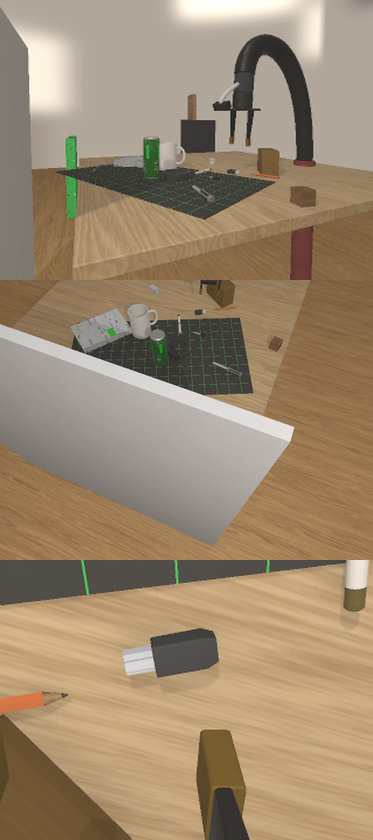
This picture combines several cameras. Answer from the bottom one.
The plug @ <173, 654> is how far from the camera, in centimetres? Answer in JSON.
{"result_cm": 23.5}
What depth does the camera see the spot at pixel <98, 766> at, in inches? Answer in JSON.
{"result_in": 11.1}
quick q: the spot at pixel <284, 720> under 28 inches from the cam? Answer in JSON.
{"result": true}
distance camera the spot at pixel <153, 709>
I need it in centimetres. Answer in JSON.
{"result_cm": 26.7}
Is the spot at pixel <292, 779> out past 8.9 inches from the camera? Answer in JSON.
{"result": true}
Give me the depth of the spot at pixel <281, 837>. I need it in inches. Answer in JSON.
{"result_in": 13.1}
